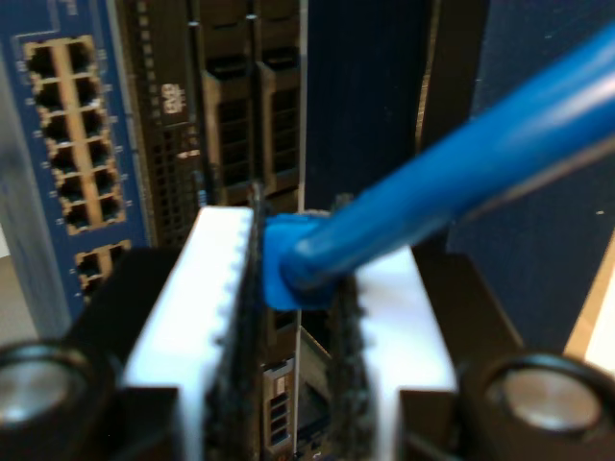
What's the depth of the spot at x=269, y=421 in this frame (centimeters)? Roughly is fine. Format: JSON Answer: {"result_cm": 39}
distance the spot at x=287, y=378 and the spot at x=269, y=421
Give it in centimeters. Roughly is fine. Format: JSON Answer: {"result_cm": 3}
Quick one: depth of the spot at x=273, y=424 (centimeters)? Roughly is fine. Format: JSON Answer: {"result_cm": 40}
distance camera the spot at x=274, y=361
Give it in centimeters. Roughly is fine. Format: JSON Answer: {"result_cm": 37}
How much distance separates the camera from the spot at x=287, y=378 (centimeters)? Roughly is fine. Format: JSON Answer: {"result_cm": 38}
